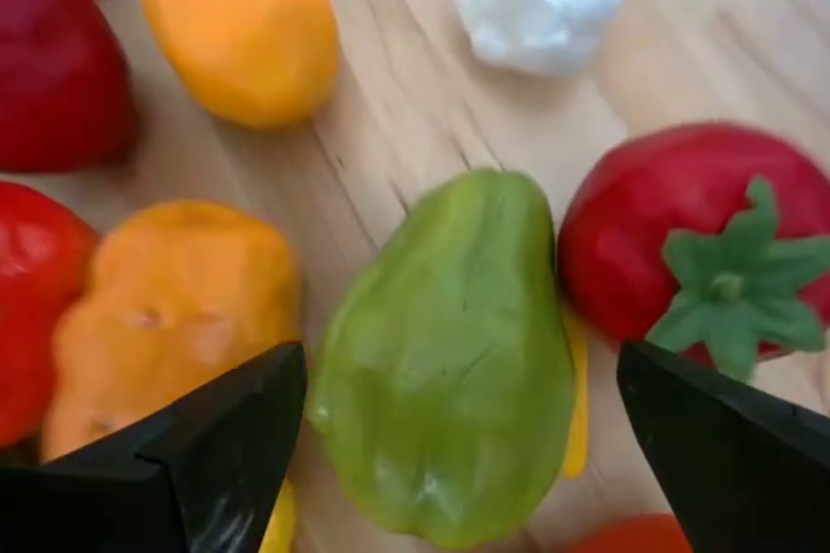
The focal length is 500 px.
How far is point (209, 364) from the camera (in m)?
0.122
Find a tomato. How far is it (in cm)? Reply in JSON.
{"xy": [709, 243], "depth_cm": 10.6}
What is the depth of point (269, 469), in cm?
8.7
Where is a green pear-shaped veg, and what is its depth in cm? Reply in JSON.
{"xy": [443, 394], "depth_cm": 11.2}
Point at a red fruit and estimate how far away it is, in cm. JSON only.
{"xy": [26, 108], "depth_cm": 14.8}
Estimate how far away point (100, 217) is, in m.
0.189
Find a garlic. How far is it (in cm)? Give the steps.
Position in the image: (535, 37)
Endpoints: (469, 38), (601, 38)
Apparent size = 601 - 469 = 132 px
Actual size ≈ 4.3 cm
Distance = focal length * actual size / apparent size = 500 * 4.3 / 132 = 16.3 cm
